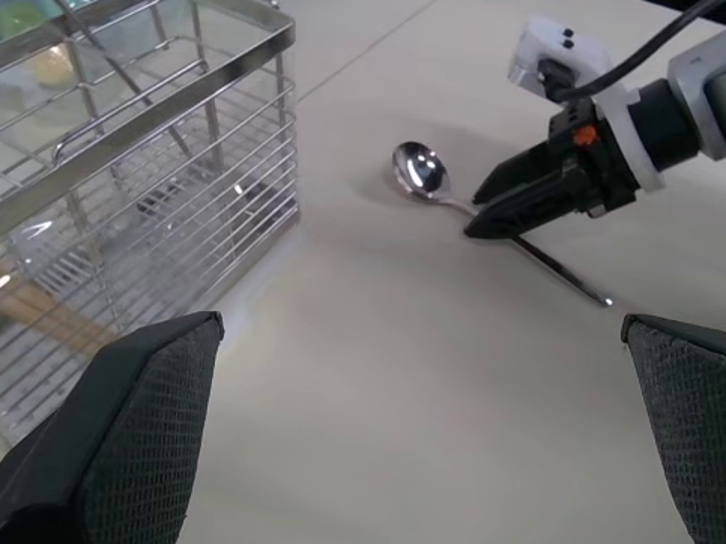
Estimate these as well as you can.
Work out how far the spot at (346, 206) is from the camera's viewpoint. [m] Tell me briefly.
Estimated at 0.394 m.
How far is it from the spot at (448, 178) over to the spot at (316, 275) (m)? Answer in a sentence.
They're about 0.129 m apart.
Between the spot at (489, 248) and the spot at (722, 486), which is further from where the shot was taken? Answer in a sentence.
I think the spot at (489, 248).
Depth estimate for the spot at (283, 111), please. [m] Answer in a sentence.
I'd say 0.305 m.
How far off is the spot at (316, 275) from whoever took this picture (m)? Tell me briefly.
Maybe 0.351 m.
At what distance from the camera does the spot at (448, 178) appear (m)? Tell me briefly.
0.418 m, roughly.
What distance separates the spot at (359, 236) from the camera (m)? Answer in a sentence.
The spot at (359, 236) sits about 0.375 m away.
